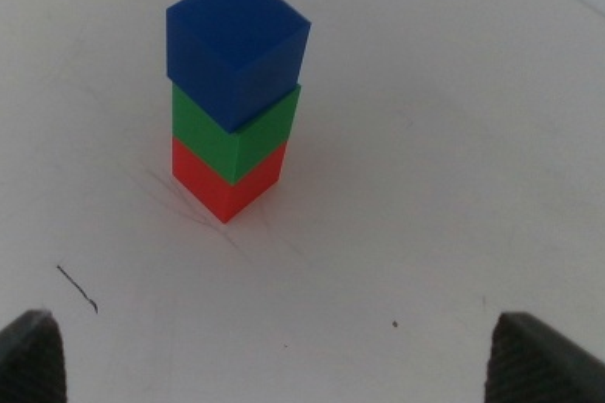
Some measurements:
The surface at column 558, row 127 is 0 mm above the table.
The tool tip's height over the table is 280 mm.
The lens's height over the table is 397 mm.
